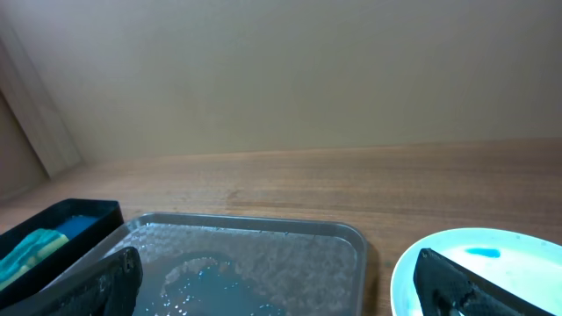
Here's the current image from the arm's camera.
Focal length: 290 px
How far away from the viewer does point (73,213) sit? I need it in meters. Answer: 0.576m.
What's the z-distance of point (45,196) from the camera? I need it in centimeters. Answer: 74.2cm.
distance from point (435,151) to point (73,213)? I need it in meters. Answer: 0.724m.
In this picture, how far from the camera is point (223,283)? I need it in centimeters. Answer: 33.9cm.
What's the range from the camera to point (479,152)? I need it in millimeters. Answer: 494mm.
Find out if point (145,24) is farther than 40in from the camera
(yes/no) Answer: No.
